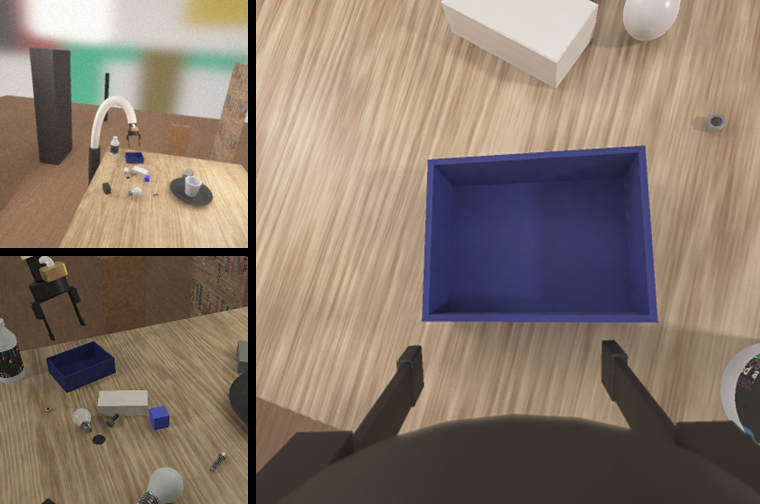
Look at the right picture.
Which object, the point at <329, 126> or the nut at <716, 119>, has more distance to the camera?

the point at <329, 126>

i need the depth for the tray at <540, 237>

20.9 cm

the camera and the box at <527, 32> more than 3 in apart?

yes

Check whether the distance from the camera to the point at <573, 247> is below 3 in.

no

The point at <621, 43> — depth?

22.5 cm

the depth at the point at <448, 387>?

20.6 cm

